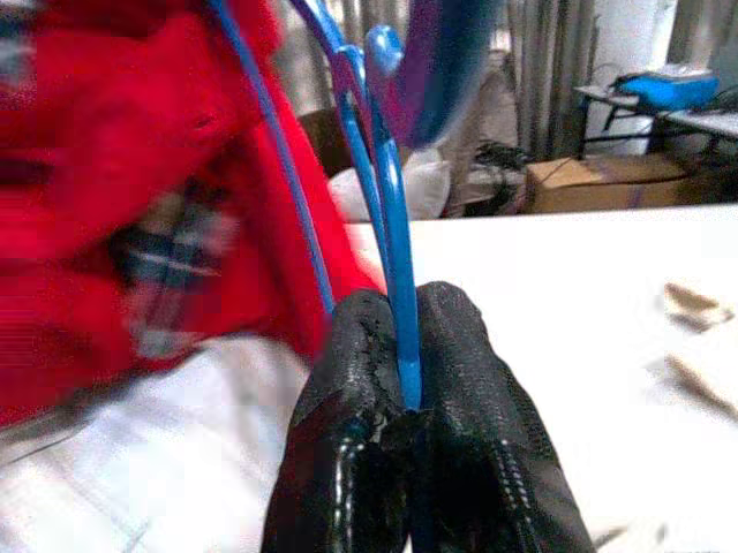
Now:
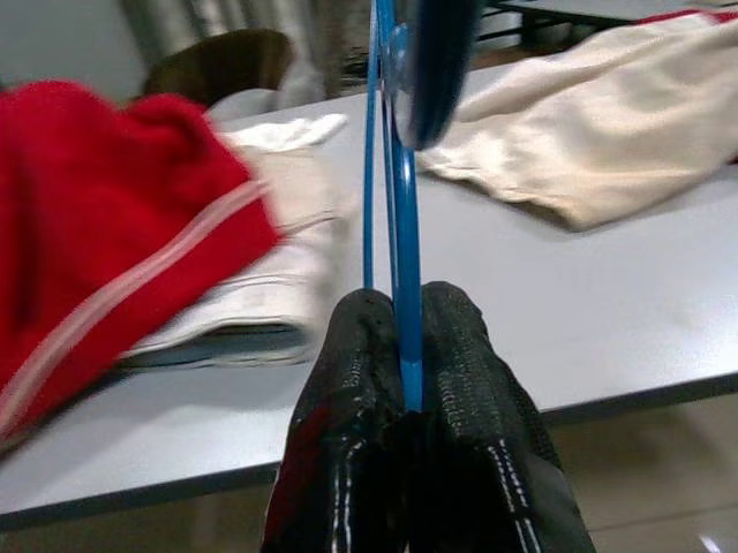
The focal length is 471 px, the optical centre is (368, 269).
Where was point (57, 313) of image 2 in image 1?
out of view
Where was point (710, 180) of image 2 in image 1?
out of view
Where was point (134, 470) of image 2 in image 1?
out of view
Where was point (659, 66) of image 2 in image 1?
out of view
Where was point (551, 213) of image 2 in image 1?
out of view
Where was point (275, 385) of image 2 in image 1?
out of view
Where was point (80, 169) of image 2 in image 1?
hidden
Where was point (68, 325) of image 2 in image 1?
out of view
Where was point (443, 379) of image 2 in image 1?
on the gripper
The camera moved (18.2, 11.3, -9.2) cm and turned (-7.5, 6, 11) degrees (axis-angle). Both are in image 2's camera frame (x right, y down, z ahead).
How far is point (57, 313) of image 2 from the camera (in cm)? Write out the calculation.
Same point in image 1: out of view, so can't triangulate
Depth by eye ≈ 26.4 cm
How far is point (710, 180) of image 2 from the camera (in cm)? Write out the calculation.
Same point in image 1: out of view, so can't triangulate
Depth by eye ≈ 33.4 cm
